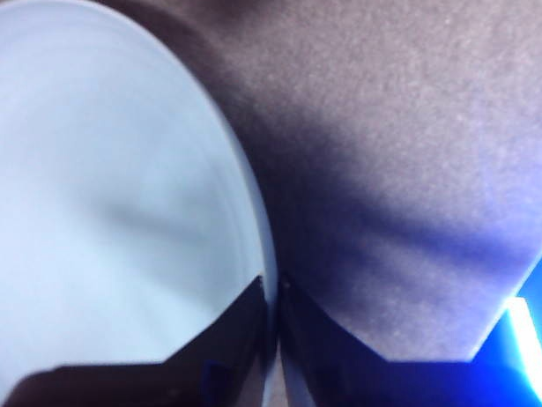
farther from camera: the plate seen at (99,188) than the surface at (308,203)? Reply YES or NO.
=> YES
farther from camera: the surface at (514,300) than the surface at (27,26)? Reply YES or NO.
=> NO
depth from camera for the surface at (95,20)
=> 15.3 cm
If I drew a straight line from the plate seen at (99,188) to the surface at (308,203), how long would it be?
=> 9.0 cm
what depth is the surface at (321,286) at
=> 14.7 cm
